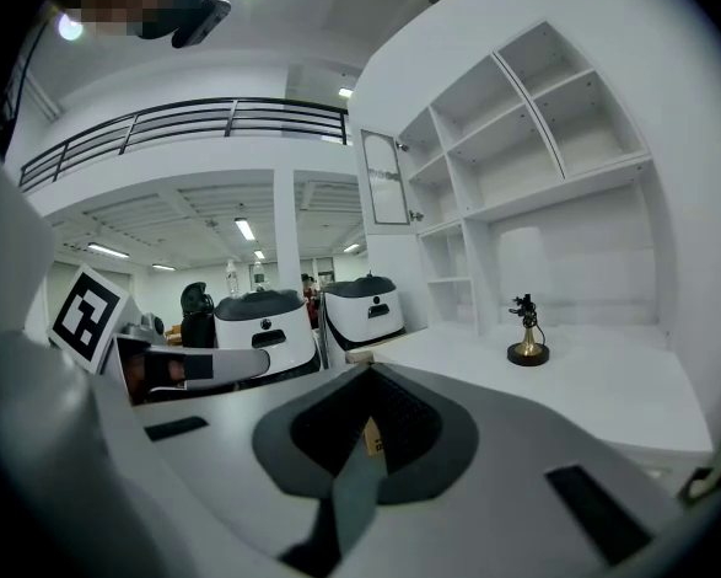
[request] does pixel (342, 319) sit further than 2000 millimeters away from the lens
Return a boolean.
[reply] False
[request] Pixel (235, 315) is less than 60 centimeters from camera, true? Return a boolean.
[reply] False
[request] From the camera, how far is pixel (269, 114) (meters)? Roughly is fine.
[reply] 1.75 meters
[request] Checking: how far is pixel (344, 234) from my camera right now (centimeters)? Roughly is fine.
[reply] 383 centimeters
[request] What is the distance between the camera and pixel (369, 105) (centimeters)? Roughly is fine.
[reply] 149 centimeters
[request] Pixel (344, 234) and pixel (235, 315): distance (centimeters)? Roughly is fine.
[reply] 328 centimeters
